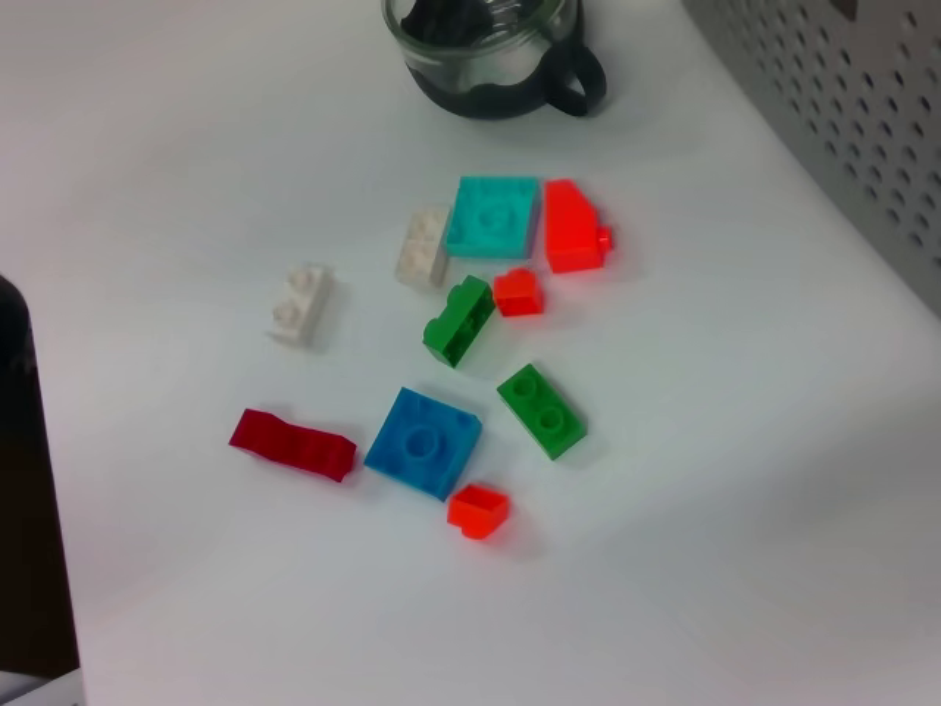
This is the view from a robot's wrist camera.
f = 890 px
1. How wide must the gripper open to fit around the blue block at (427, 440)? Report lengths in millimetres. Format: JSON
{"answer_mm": 33}
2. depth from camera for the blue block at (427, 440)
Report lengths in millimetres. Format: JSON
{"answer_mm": 312}
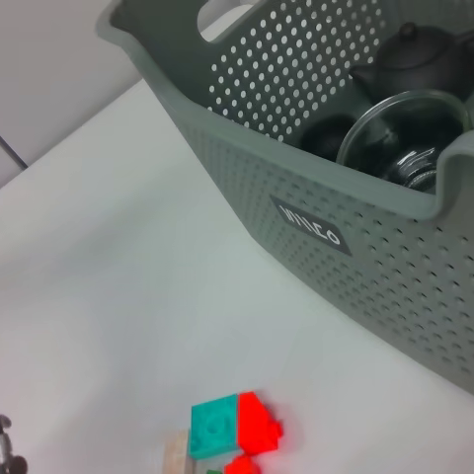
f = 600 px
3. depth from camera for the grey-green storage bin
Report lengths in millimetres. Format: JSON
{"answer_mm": 221}
